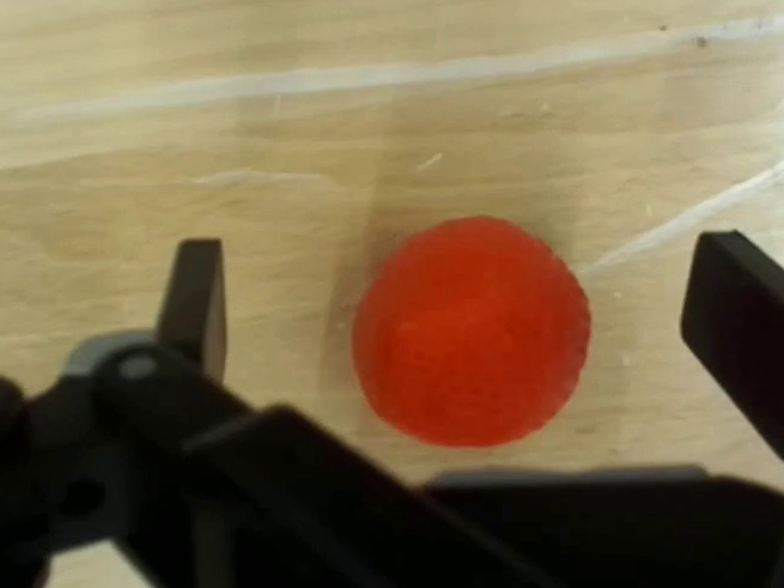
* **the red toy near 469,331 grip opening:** 43 millimetres
